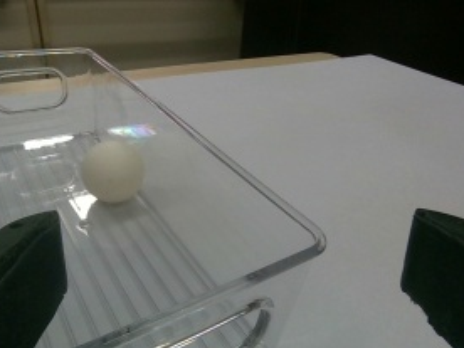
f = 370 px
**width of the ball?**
About 4.0 centimetres across.

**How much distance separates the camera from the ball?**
It's 23.2 centimetres away.

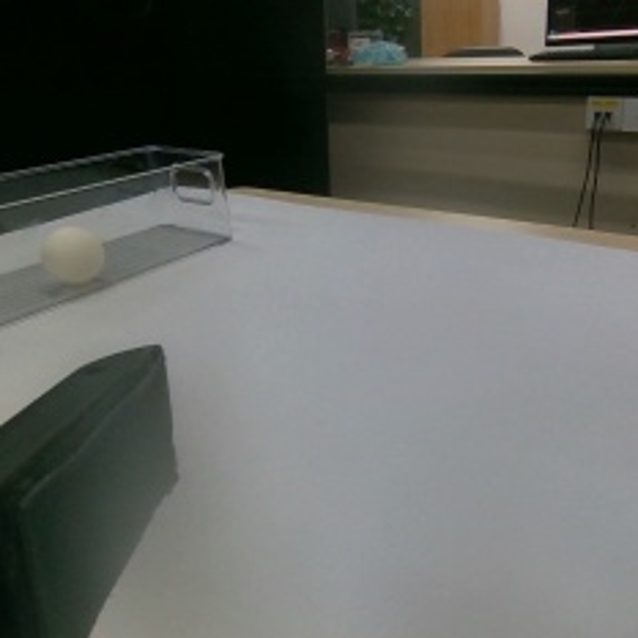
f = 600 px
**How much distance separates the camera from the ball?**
It's 39.5 centimetres away.

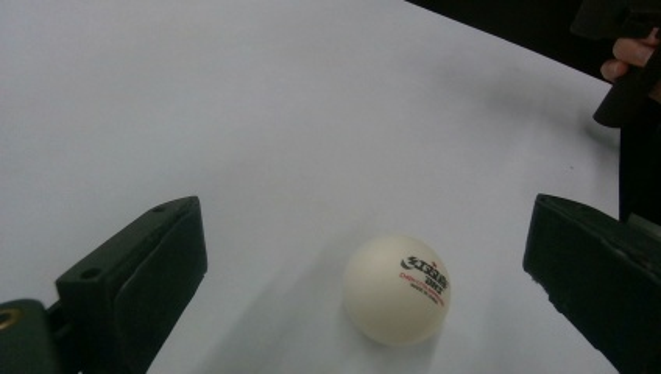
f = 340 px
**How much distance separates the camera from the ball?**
It's 11.5 centimetres away.

